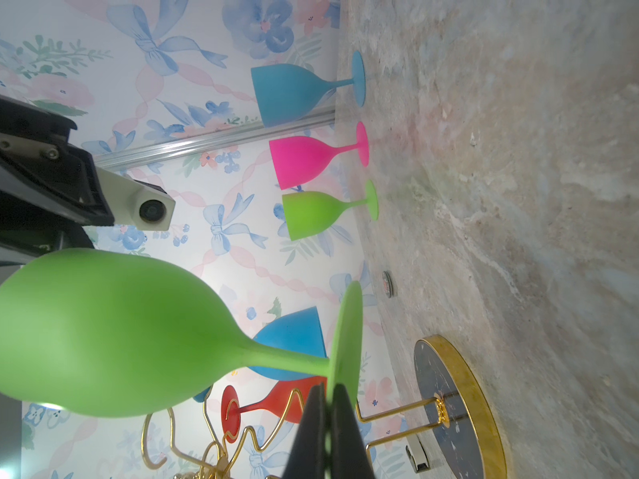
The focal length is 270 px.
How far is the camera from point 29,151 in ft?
0.544

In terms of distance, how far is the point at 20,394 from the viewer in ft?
0.331

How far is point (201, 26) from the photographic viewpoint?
1.744ft

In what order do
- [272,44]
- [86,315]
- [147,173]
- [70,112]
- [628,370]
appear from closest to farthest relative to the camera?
[86,315] < [628,370] < [272,44] < [70,112] < [147,173]

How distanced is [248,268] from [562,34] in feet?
2.350

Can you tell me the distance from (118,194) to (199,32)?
0.461m

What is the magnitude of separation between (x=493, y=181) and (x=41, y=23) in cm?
71.5

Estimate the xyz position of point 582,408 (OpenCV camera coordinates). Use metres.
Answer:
(0.150, 0.090, 0.147)

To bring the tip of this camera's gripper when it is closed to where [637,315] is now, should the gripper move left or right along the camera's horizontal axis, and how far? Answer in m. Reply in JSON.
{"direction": "right", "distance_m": 0.136}

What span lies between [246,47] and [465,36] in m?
0.541

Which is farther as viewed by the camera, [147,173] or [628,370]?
[147,173]

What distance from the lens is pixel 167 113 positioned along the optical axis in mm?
707

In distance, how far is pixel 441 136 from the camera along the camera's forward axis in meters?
0.238

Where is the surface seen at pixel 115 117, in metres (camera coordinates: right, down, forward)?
(-0.501, -0.278, 0.682)

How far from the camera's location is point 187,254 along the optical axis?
0.763 meters

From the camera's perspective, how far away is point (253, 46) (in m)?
0.591

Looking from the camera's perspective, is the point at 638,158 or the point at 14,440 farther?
the point at 14,440

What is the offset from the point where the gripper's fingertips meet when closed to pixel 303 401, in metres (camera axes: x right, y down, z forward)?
(-0.024, 0.163, 0.285)

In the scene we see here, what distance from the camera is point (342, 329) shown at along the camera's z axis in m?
0.102

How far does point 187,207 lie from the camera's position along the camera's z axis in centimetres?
79.2

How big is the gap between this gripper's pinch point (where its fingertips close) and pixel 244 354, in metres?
0.036

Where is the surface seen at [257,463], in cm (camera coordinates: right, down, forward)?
(-14.7, 50.5, 63.7)

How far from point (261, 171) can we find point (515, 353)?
0.742m

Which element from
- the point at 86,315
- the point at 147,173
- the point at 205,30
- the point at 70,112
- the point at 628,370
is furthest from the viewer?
the point at 147,173

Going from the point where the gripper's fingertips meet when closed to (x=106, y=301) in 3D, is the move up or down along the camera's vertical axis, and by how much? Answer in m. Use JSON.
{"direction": "up", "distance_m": 0.032}

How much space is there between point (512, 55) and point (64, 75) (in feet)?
2.517

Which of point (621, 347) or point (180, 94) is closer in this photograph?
point (621, 347)
